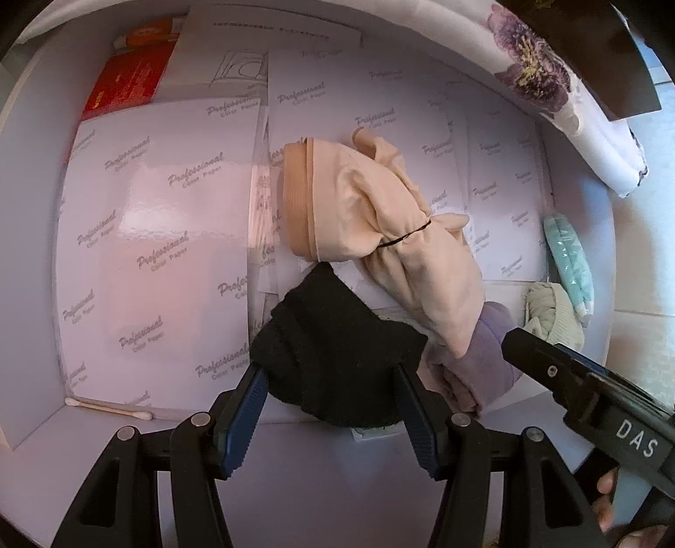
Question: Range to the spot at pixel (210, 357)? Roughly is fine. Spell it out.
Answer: one hundred forty-six millimetres

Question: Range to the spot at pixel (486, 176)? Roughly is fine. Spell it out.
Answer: two hundred twelve millimetres

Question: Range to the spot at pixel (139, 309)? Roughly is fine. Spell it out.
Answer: one hundred thirty-two millimetres

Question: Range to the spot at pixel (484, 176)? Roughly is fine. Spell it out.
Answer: two hundred twelve millimetres

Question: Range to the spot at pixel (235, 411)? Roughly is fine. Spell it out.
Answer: seventy-three millimetres

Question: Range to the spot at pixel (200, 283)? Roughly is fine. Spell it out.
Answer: one hundred forty-four millimetres

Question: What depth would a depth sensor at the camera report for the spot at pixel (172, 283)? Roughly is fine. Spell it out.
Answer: one hundred thirty-nine millimetres

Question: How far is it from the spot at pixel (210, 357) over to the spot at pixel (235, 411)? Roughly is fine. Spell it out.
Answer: eighty-six millimetres

